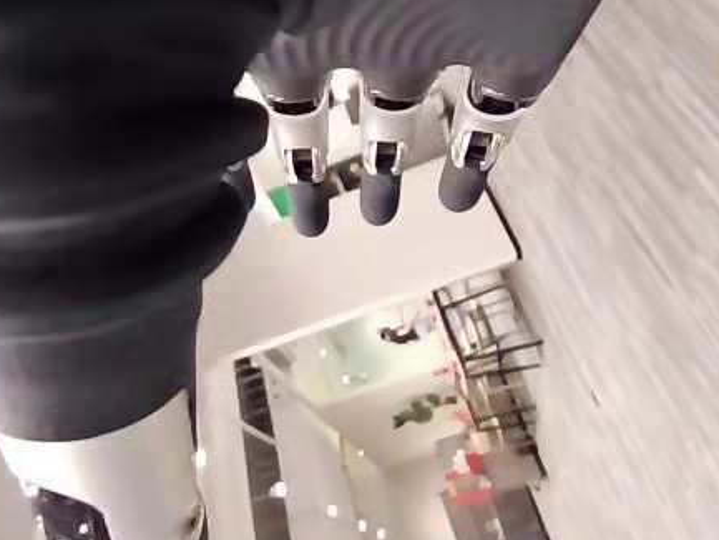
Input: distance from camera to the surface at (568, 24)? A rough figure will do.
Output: 8 cm
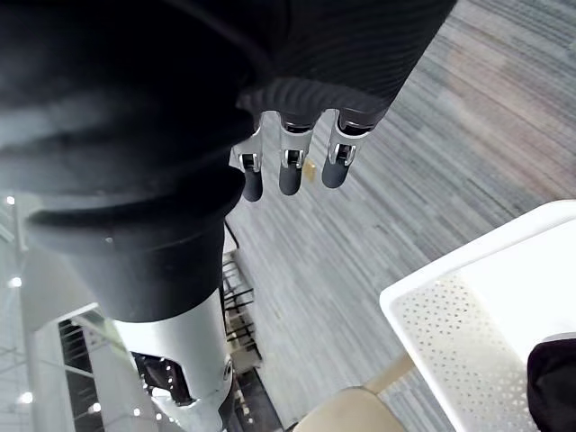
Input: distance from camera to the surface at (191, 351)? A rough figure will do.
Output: 8 cm
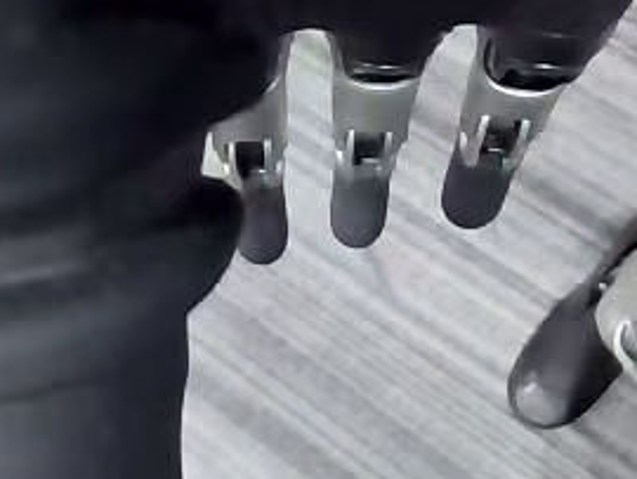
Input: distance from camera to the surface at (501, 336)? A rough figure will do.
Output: 57 cm
